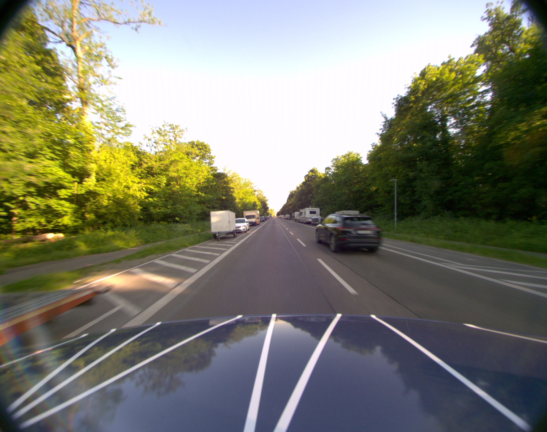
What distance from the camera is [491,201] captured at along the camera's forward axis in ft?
50.8

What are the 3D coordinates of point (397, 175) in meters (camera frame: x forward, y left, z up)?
(23.29, -14.87, 5.15)

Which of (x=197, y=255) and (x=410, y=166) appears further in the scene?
(x=410, y=166)

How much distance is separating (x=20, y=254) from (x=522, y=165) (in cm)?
2980

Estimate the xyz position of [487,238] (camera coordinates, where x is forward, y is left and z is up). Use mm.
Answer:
(10820, -11997, -1132)

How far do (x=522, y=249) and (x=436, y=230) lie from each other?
17.8 feet

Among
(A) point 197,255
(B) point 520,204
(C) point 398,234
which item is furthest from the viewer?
(B) point 520,204

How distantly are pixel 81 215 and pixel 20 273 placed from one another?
8715 millimetres

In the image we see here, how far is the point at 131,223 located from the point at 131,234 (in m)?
3.42

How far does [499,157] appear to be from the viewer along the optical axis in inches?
620

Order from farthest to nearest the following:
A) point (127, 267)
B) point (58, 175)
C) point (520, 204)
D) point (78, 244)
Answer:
point (520, 204)
point (58, 175)
point (78, 244)
point (127, 267)

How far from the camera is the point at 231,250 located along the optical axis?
9.98 metres

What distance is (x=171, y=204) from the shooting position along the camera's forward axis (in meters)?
20.2

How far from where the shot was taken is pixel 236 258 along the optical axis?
7.73m

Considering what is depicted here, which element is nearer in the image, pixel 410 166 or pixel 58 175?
pixel 58 175

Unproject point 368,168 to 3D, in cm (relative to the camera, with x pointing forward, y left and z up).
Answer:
(3605, -1771, 929)

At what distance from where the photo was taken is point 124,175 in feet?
61.6

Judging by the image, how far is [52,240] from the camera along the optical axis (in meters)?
12.0

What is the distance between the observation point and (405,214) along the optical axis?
27.4 m

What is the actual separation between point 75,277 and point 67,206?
10.0m

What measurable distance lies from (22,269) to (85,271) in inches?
171

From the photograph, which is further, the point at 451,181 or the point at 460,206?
the point at 451,181

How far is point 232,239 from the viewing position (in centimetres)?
1498
